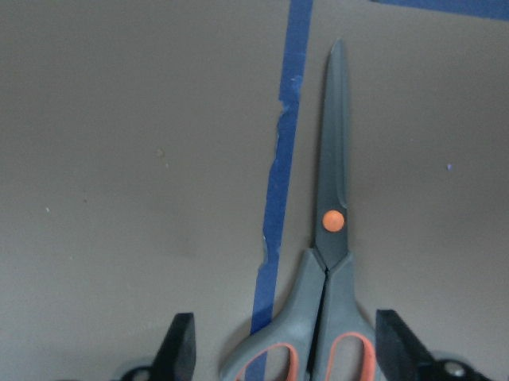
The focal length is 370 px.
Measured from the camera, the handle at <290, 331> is 18.6 cm away.
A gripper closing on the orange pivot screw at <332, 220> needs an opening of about 1.1 cm.
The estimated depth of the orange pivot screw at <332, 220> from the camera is 17.5 cm.
